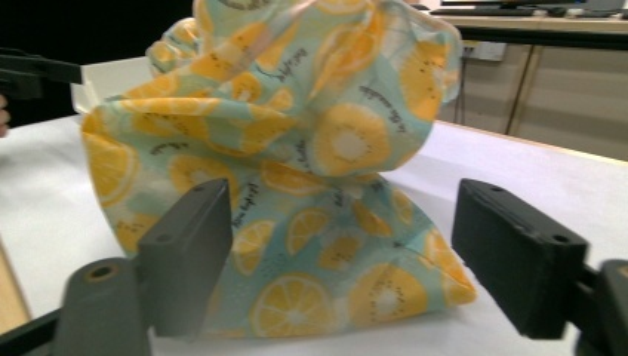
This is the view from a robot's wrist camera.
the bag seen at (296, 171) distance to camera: 0.19 meters
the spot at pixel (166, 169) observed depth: 0.17 meters
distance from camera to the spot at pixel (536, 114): 1.35 meters
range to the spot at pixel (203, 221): 0.07 meters
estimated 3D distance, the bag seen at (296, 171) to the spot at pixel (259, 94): 0.05 meters
